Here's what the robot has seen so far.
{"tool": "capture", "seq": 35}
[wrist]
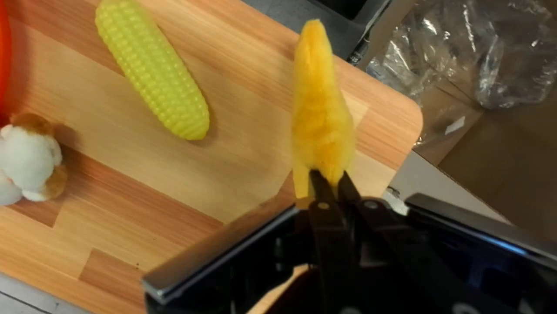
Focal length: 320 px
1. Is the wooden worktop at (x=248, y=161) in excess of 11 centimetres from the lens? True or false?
True
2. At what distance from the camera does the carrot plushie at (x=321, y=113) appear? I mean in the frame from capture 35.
16.4 centimetres
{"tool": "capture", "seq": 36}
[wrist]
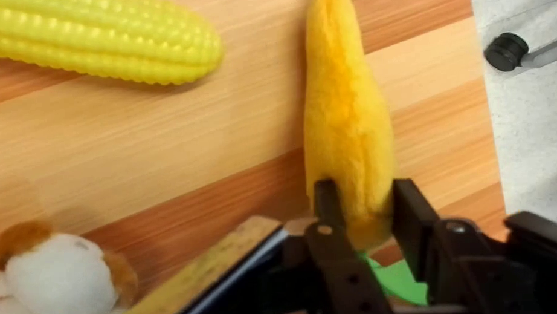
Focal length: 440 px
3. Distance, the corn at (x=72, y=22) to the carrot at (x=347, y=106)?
9.6 centimetres
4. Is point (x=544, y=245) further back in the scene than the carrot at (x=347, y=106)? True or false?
False
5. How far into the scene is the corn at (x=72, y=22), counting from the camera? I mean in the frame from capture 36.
14.4 centimetres
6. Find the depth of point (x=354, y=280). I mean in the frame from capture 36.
9.6 centimetres
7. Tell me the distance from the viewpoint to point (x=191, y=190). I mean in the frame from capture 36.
19.5 centimetres
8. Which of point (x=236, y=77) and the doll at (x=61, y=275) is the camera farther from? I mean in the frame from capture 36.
Point (x=236, y=77)
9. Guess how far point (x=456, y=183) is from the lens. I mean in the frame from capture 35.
45.0 centimetres
